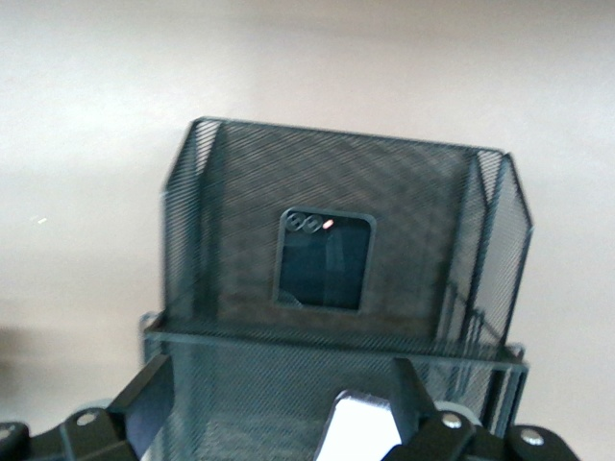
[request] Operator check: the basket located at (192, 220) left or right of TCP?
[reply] left
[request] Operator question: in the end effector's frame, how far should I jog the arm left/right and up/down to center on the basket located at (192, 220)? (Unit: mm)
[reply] 80 mm left; 53 mm up
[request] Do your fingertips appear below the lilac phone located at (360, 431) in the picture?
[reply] no
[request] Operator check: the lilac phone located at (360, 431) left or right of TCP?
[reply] right
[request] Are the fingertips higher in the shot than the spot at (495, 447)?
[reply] yes
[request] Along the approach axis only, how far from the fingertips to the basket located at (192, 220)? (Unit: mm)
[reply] 137 mm
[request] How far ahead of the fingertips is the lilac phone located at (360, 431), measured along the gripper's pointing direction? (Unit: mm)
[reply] 84 mm
